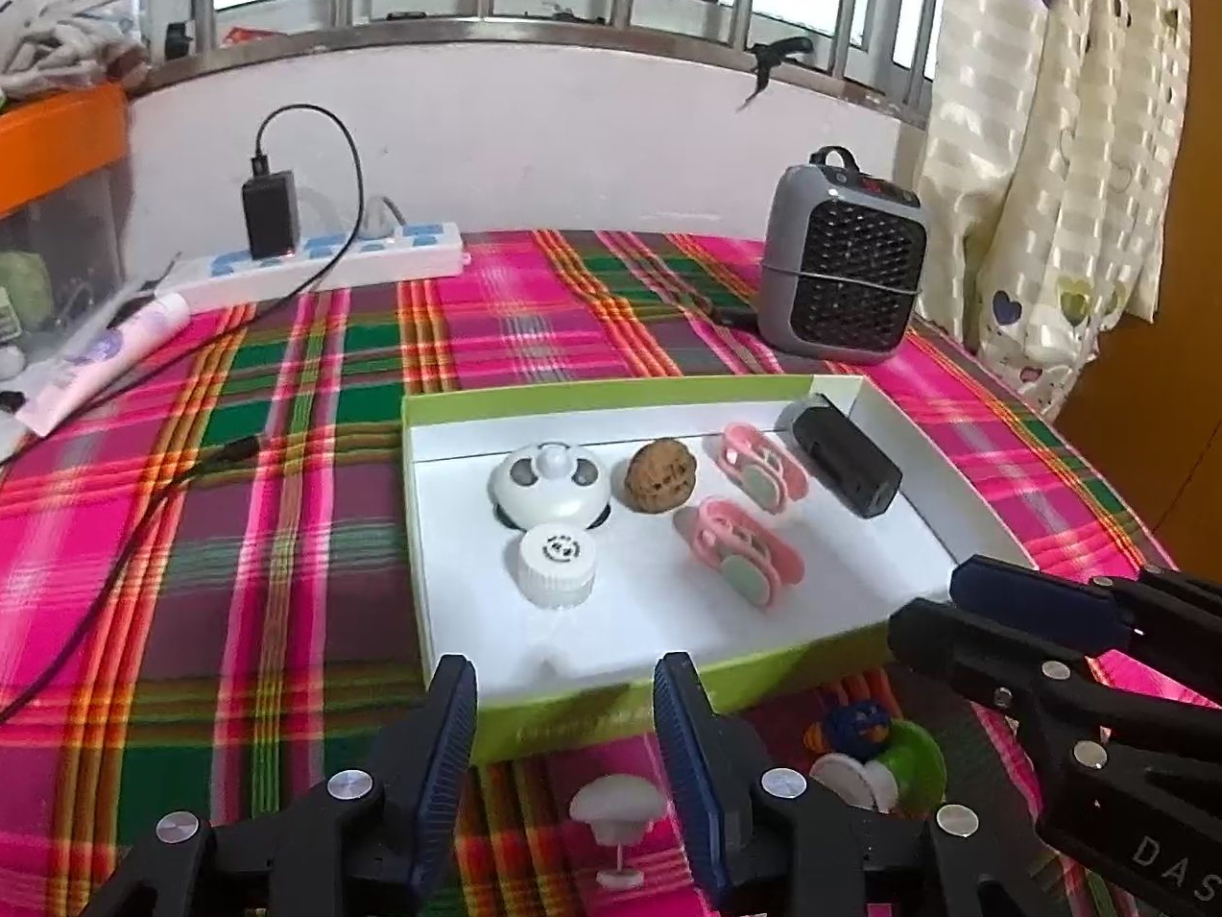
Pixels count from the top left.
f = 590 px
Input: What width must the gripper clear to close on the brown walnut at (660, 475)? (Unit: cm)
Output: 2.9 centimeters.
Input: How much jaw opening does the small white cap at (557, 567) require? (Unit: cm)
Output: 2.7 centimeters.
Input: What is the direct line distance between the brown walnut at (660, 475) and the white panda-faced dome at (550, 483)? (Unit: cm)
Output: 4.3 centimeters.
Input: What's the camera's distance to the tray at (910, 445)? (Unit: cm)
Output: 25.8 centimeters.
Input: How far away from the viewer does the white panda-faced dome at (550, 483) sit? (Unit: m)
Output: 0.226 meters.
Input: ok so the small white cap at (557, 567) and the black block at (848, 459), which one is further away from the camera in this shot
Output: The black block.
